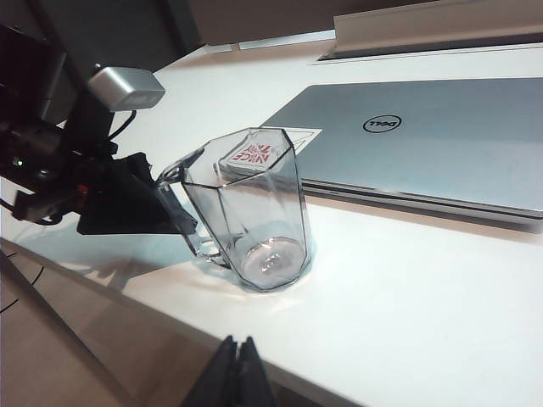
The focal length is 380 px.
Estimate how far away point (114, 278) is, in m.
0.35
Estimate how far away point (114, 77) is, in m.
0.27
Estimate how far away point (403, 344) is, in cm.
22.7
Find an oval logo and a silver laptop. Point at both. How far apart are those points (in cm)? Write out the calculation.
Oval logo: at (382, 123), depth: about 41.5 cm
Silver laptop: at (444, 146), depth: about 34.8 cm
Offset across the image: about 5.1 cm
Depth offset = 41.5 - 34.8 = 6.7 cm
Total distance = sqrt(offset across the image^2 + depth offset^2) = sqrt(5.1^2 + 6.7^2) = 8.4 cm
